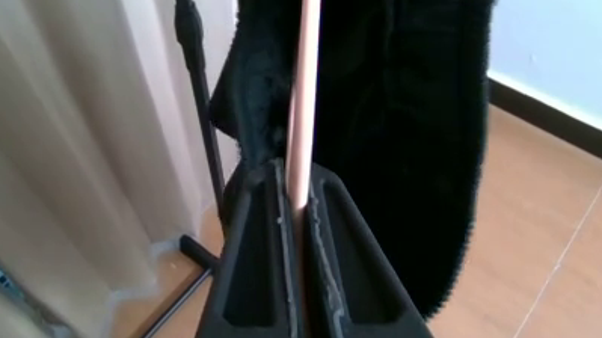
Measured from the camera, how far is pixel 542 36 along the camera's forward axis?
1488mm

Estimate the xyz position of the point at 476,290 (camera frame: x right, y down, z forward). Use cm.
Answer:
(44.5, 31.4, 128.9)

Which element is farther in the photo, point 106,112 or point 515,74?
point 515,74

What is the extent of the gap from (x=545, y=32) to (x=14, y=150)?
139.9 cm

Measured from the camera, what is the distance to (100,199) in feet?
3.121

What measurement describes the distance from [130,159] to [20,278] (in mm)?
322

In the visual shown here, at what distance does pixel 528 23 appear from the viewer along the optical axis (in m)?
1.491

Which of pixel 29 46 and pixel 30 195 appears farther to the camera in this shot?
pixel 30 195

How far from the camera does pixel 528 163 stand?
1564mm

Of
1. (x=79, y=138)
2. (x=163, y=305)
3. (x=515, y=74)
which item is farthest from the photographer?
(x=515, y=74)

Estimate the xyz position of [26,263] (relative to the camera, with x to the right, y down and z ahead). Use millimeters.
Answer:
(-540, 185, 906)

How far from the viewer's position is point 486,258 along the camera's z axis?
134.8cm

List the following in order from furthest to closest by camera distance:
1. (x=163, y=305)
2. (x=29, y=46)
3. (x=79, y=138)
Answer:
(x=163, y=305)
(x=79, y=138)
(x=29, y=46)

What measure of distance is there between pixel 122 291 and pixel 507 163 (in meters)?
1.194

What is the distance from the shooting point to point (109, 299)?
1231mm

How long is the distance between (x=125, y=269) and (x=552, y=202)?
47.09 inches

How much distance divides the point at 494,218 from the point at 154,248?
3.130ft

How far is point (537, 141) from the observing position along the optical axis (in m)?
1.623

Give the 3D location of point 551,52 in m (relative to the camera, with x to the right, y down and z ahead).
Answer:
(0.711, -0.332, 1.497)

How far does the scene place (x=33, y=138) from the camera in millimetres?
794

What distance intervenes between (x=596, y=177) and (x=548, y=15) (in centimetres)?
49.1

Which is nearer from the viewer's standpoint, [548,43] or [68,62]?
[68,62]

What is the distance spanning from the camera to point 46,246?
3.121 feet
